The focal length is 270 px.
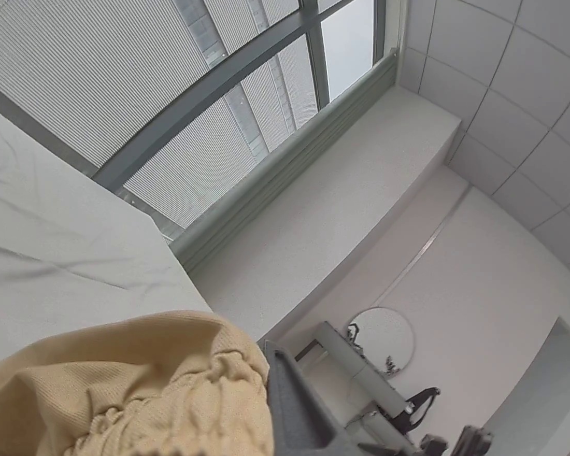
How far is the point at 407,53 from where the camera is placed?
2.132 m

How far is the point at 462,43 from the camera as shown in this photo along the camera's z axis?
1.640m

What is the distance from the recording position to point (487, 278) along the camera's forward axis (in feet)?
8.139

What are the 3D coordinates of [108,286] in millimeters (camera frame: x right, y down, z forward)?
(-464, 166, 617)

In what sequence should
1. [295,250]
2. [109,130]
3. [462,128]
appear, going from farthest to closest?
[462,128] → [295,250] → [109,130]

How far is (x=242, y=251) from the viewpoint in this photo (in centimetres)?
214.5

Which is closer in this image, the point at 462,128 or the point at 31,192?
the point at 31,192

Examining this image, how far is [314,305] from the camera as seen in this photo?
255.2 centimetres

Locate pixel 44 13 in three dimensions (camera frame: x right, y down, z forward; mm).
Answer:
(-857, -777, 549)

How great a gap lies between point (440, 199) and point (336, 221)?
151.3 centimetres

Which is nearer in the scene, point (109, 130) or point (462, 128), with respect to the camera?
point (109, 130)

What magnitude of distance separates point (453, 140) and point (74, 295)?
10.782 feet

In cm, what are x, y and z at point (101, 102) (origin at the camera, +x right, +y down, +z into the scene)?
(-83.4, -57.2, 97.3)

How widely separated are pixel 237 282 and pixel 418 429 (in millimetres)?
2210

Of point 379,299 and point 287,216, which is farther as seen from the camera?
point 379,299

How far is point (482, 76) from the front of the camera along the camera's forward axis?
1.743 metres

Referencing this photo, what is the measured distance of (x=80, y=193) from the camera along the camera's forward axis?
837mm

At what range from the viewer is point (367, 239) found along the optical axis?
224.9 centimetres

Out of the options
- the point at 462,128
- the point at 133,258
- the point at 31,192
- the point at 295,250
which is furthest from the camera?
the point at 462,128

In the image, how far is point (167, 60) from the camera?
1.081 m

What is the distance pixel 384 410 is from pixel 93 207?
2441mm

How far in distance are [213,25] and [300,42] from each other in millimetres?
666

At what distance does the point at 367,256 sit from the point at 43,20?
2.931 meters
